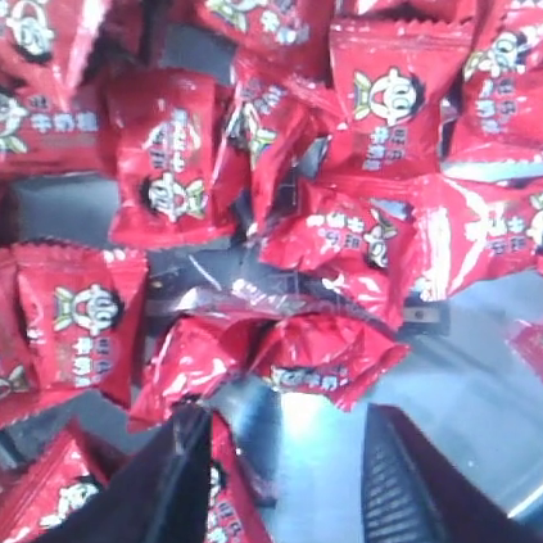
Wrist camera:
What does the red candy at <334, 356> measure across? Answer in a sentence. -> From the image, the width of the red candy at <334, 356> is estimated at 2.0 centimeters.
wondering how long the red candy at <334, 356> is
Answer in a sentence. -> The estimate for the length of the red candy at <334, 356> is 3.1 centimeters.
